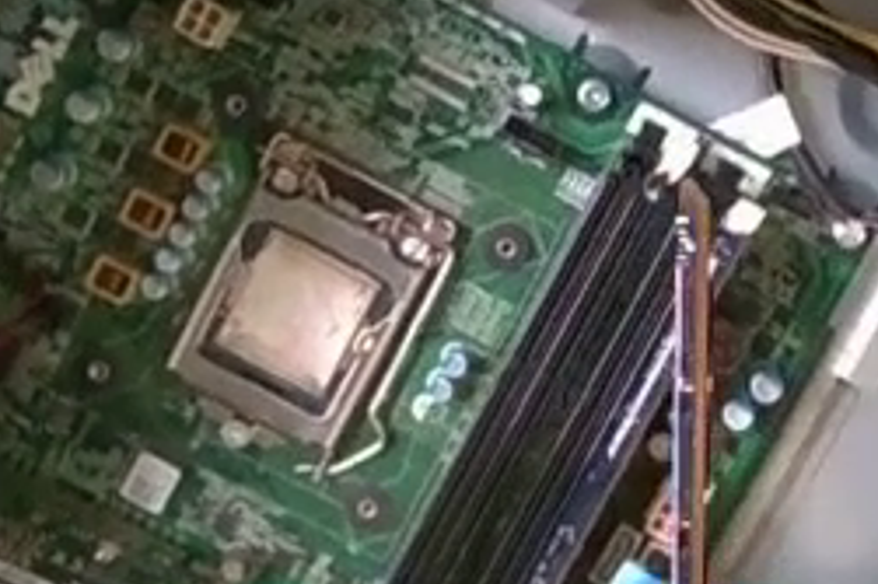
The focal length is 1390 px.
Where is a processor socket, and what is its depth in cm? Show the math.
Pixel: (323, 281)
Opposite edges: (248, 419), (373, 180)
Apparent size = √((373 − 248)² + (419 − 180)²) = 270 px
Actual size ≈ 6.7 cm
Distance = focal length × actual size ÷ apparent size = 1390 × 6.7 ÷ 270 = 34.5 cm
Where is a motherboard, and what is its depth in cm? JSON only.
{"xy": [183, 421], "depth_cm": 34.7}
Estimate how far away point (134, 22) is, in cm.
33.3
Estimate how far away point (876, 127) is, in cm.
35.7
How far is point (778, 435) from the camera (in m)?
0.362
